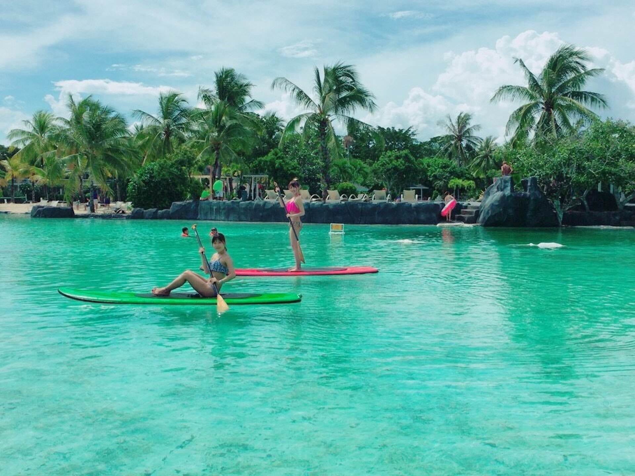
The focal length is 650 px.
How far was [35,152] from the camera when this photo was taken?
5016 centimetres

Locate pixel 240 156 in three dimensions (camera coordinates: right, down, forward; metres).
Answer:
(-5.44, -5.75, 45.66)

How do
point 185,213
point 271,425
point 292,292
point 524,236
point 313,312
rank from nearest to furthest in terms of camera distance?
point 271,425, point 313,312, point 292,292, point 524,236, point 185,213

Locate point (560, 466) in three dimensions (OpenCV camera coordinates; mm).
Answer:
(1484, 1397, 3936)

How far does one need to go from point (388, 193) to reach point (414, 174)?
5183 mm

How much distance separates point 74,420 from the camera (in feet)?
15.4

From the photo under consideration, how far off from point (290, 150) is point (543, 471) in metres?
41.9

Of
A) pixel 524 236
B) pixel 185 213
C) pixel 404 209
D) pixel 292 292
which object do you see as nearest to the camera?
pixel 292 292

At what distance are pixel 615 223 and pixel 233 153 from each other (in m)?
21.3

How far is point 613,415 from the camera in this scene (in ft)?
15.6

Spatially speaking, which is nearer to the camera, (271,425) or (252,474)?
(252,474)

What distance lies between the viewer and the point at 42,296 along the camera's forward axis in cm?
1004

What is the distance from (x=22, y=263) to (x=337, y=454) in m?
12.7

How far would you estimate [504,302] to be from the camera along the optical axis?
30.8 feet

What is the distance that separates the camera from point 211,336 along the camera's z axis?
7.18m

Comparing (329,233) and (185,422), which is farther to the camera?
(329,233)

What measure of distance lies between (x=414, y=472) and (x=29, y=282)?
31.8 ft

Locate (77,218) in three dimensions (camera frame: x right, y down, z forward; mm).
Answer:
(-15217, -1206, 40906)

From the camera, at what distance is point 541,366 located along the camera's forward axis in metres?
6.02

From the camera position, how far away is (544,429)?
4480 mm

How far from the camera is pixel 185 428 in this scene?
4.54 m

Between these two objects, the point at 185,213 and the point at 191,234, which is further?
the point at 185,213

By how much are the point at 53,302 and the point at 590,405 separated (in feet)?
24.5
